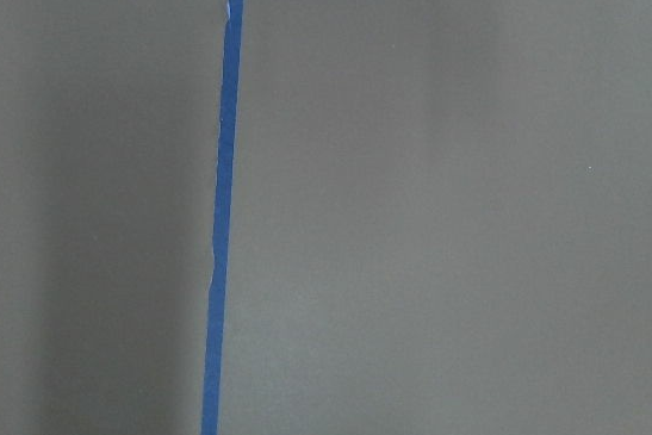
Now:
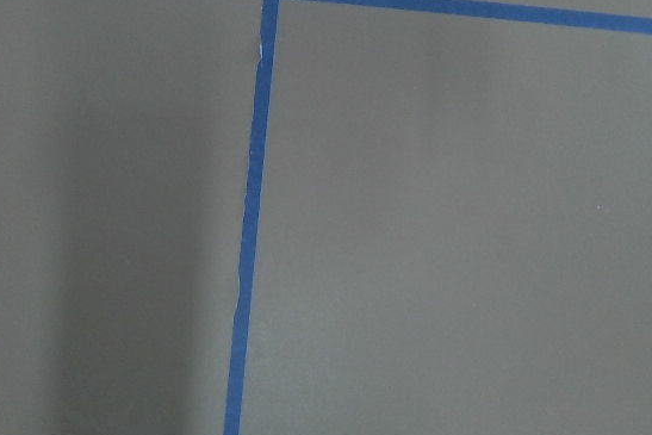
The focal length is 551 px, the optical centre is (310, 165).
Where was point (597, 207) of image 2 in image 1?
[591, 169]
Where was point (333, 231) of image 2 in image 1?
[310, 201]
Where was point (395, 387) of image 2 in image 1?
[380, 363]
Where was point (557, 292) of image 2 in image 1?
[549, 259]
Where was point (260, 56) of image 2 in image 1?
[228, 16]
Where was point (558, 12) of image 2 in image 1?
out of view
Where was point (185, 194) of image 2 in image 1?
[153, 165]
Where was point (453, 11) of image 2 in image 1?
out of view
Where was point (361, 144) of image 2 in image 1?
[338, 108]
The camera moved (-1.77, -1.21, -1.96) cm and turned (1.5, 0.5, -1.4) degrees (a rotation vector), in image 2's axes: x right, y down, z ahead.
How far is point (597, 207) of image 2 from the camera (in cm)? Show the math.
Same point in image 1: (591, 169)
Lens distortion: small
Corrected for the turn = (591, 169) rotated by (-1.5, -0.5, 1.4) degrees = (585, 190)
Disparity in y = 190 − 207 = -17 px
Pixels from centre = 190 − 165 = 25 px
Depth = (focal length × move down − pixels from centre × move ahead) ÷ disparity = (551 × (-1.21) − 25 × (-1.96)) ÷ (-17) = (-666.71 − (-49)) ÷ (-17) = -617.71 ÷ (-17) = 36.3 cm
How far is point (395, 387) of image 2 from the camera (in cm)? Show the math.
Same point in image 1: (380, 363)
Lens distortion: small
Corrected for the turn = (380, 363) rotated by (-1.5, -0.5, 1.4) degrees = (371, 381)
Disparity in x = 371 − 395 = -24 px
Pixels from centre = 371 − 310 = 61 px
Depth = (focal length × move right − pixels from centre × move ahead) ÷ disparity = (551 × (-1.77) − 61 × (-1.96)) ÷ (-24) = (-975.27 − (-119.56)) ÷ (-24) = -855.71 ÷ (-24) = 35.7 cm
